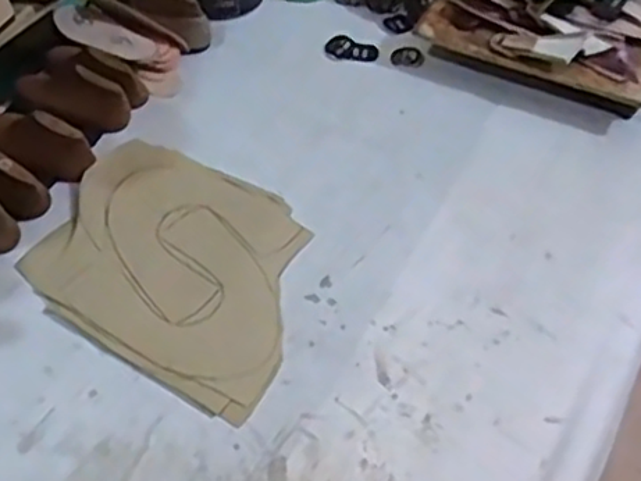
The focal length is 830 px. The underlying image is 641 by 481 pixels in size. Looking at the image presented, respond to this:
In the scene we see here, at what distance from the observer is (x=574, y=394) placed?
2.255 ft

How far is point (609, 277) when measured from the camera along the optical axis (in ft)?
2.50

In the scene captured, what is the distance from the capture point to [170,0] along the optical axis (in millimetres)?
922

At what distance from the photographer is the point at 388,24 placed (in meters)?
1.00

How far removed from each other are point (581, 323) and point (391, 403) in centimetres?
19.0

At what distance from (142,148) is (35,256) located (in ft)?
0.52

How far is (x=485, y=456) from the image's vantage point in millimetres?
656

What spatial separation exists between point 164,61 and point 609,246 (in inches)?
19.74

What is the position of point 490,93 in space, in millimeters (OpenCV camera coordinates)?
(189, -164, 934)

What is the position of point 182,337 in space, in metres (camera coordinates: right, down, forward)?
(-0.118, 0.083, 0.704)

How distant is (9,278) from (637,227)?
0.58 metres

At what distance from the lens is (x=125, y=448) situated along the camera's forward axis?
25.32 inches

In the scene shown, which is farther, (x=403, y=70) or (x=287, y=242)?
(x=403, y=70)

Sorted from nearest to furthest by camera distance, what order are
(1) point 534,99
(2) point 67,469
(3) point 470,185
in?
(2) point 67,469 < (3) point 470,185 < (1) point 534,99

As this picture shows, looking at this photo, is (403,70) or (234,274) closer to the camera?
(234,274)

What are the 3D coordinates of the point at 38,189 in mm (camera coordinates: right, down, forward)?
(-265, -48, 767)

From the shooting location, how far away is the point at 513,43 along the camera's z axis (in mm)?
891

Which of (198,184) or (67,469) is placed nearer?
(67,469)

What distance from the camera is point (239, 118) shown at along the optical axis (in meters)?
0.90

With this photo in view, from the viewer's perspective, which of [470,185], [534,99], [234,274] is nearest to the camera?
[234,274]

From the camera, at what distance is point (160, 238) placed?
76.1 centimetres

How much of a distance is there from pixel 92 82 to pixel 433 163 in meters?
0.36

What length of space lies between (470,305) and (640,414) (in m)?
0.98
